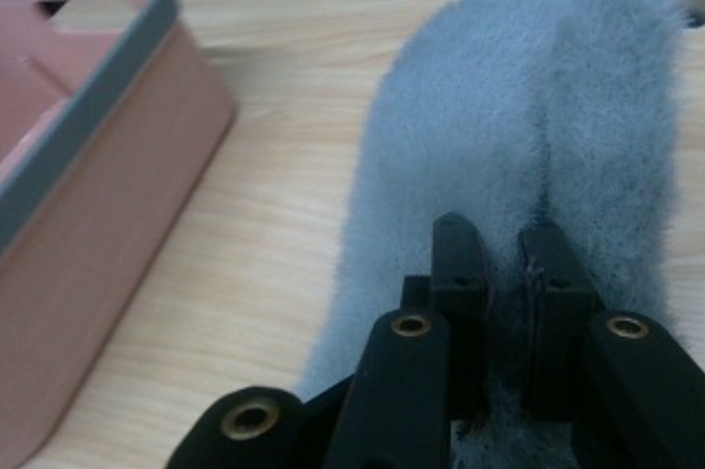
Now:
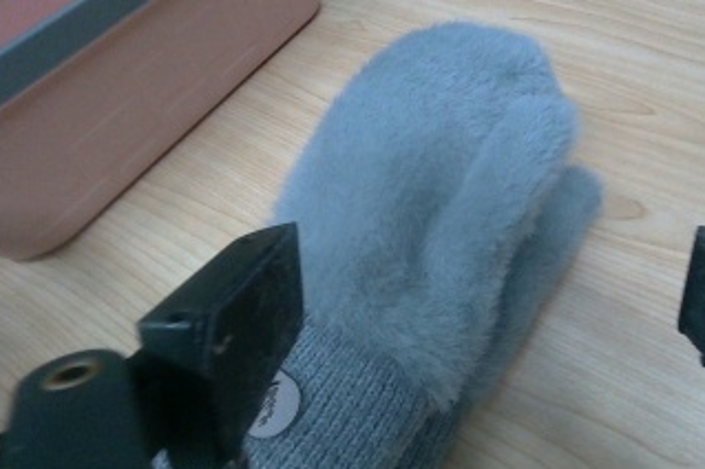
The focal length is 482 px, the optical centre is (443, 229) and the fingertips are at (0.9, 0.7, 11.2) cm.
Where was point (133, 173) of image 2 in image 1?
[98, 339]
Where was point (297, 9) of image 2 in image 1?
[216, 118]
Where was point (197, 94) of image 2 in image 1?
[141, 237]
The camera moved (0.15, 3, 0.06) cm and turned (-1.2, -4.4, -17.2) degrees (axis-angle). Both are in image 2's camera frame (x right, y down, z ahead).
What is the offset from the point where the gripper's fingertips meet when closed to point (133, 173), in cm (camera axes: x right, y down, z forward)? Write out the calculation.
In image 1: (98, 339)
Lens distortion: small
With the camera's turn undone = (98, 339) rotated by (1.2, 4.4, 17.2) degrees = (137, 228)
Parallax in y = 228 − 173 = 55 px
Pixels from centre = 228 − 229 = -1 px
Depth = (focal length × move down − pixels from centre × move ahead) ÷ parallax = (482 × 3 − (-1) × 0.06) ÷ 55 = (1446 − (-0.06)) ÷ 55 = 1446.06 ÷ 55 = 26.3 cm
Right of the camera = (x − centre x) × depth ÷ focal length = (133 − 443) × 26.3 ÷ 482 = -16.9 cm
Down from the camera = (y − centre y) × depth ÷ focal length = (173 − 229) × 26.3 ÷ 482 = -3.1 cm
Offset = (right, down, depth) − fingertips = (-16.9, -3.1, 26.3) − (0.9, 0.7, 11.2) = (-17.8, -3.8, 15.1) cm
Would the fingertips close on that exact spot? no
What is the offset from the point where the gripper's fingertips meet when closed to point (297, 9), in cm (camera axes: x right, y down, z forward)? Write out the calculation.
In image 1: (216, 118)
Lens distortion: small
With the camera's turn undone = (216, 118) rotated by (1.2, 4.4, 17.2) degrees = (301, 55)
Parallax in y = 55 − 9 = 46 px
Pixels from centre = 55 − 229 = -174 px
Depth = (focal length × move down − pixels from centre × move ahead) ÷ parallax = (482 × 3 − (-174) × 0.06) ÷ 46 = (1446 − (-10.44)) ÷ 46 = 1456.44 ÷ 46 = 31.7 cm
Right of the camera = (x − centre x) × depth ÷ focal length = (297 − 443) × 31.7 ÷ 482 = -9.6 cm
Down from the camera = (y − centre y) × depth ÷ focal length = (9 − 229) × 31.7 ÷ 482 = -14.5 cm
Offset = (right, down, depth) − fingertips = (-9.6, -14.5, 31.7) − (0.9, 0.7, 11.2) = (-10.5, -15.2, 20.5) cm
Would the fingertips close on that exact spot? no
